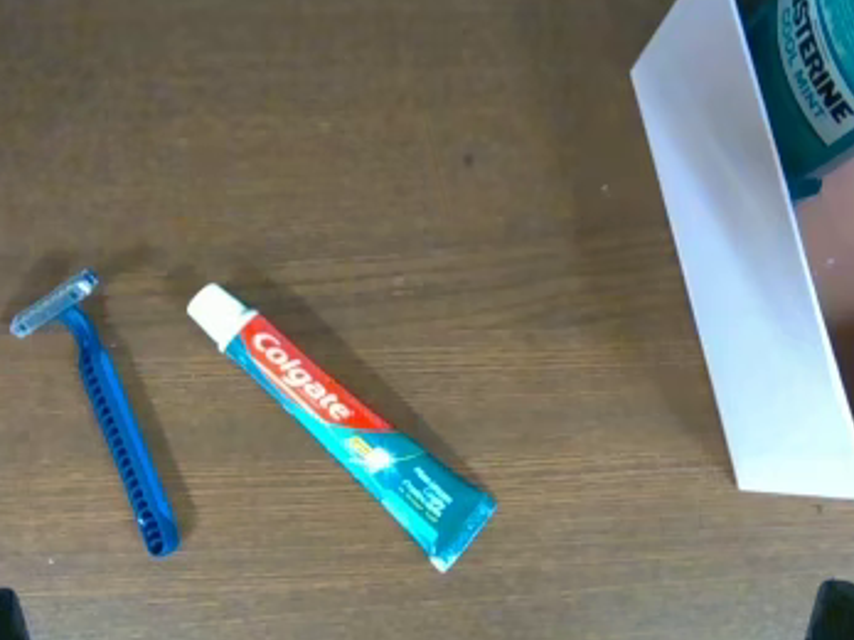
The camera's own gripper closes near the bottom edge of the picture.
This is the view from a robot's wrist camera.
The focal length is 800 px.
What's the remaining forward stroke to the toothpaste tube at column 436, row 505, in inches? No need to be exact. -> Around 7 inches.
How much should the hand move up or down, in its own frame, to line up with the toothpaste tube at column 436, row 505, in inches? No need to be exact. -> 5 inches down.
